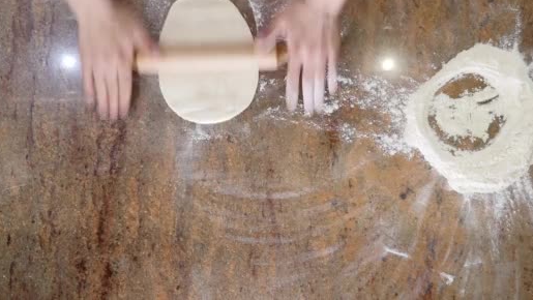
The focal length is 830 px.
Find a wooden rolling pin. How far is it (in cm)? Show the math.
Location: (209, 59)
Opposite edges: (135, 63), (287, 56)
Span in the image = sqrt((287 - 135)^2 + (63 - 56)^2) = 152 px
Physical span: about 24.5 cm
Distance = focal length * physical span / span in the image = 830 * 24.5 / 152 = 133.8 cm
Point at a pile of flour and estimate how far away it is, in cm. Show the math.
Location: (478, 119)
Opposite edges: (443, 175), (523, 58)
Span in the image = sqrt((523 - 443)^2 + (175 - 58)^2) = 142 px
Physical span: about 23.5 cm
Distance = focal length * physical span / span in the image = 830 * 23.5 / 142 = 137.4 cm
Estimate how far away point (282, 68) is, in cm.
137.4
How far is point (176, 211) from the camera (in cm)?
135.0
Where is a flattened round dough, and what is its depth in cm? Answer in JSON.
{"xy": [207, 86], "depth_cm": 133.6}
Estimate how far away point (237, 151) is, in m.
1.365
